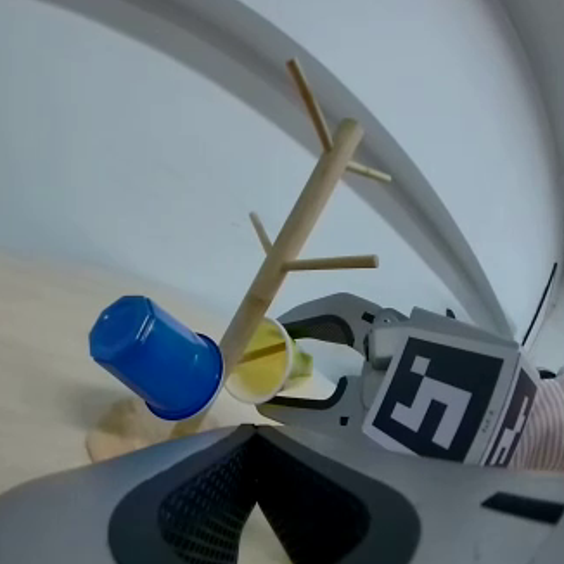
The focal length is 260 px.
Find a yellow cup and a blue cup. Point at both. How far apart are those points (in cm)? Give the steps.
Yellow cup: pixel (270, 364), depth ≈ 22.7 cm
Blue cup: pixel (175, 367), depth ≈ 15.7 cm
Gap across the image ≈ 6.6 cm
Depth gap = 22.7 − 15.7 = 7.0 cm
Total distance = √(gap across the image² + depth gap²) = √(6.6² + 7.0²) = 9.6 cm
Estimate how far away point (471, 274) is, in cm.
127.3
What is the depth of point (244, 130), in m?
0.687
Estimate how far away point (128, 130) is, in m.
0.583
